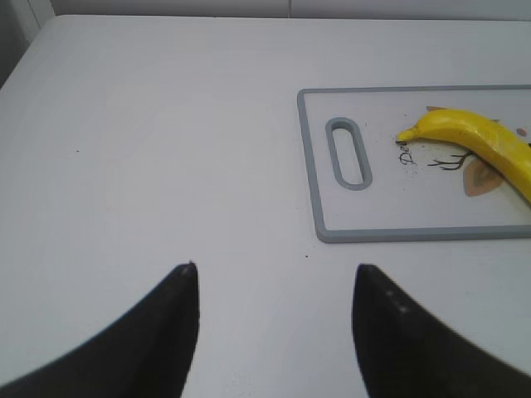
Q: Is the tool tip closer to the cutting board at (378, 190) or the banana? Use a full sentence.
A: Weighing the cutting board against the banana, the one closer to the hand is the cutting board.
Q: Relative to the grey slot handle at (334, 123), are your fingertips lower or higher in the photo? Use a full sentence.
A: The fingertips are lower in the photo.
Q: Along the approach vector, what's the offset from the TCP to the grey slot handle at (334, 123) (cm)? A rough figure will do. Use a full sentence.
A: The fingertips would draw even with the grey slot handle after a forward move of 39 centimeters.
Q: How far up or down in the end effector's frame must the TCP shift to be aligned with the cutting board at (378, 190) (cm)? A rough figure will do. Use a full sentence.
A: The up/down offset of the cutting board at (378, 190) from the tool axis, in the tool frame, is 8 centimeters down.
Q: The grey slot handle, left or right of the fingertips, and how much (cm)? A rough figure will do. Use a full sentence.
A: Laterally, the grey slot handle lies away from the gripper tips by 8 centimeters right.
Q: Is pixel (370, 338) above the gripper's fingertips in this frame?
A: No.
